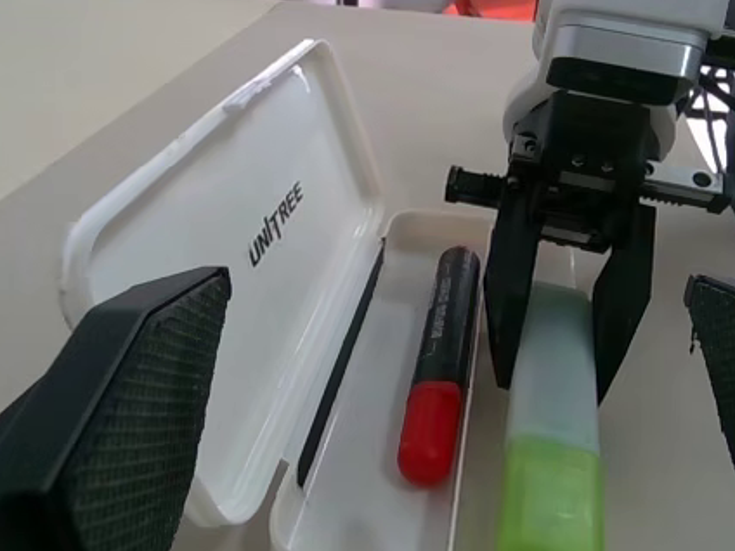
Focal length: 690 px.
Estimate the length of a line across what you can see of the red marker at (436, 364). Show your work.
True size ≈ 1.9 cm
Endpoints: (416, 361), (469, 371)
Size in pixels = √((469 - 416)² + (371 - 361)²) = 54 px
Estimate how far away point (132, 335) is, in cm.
7.1
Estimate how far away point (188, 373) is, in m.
0.085
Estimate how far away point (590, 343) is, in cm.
23.0
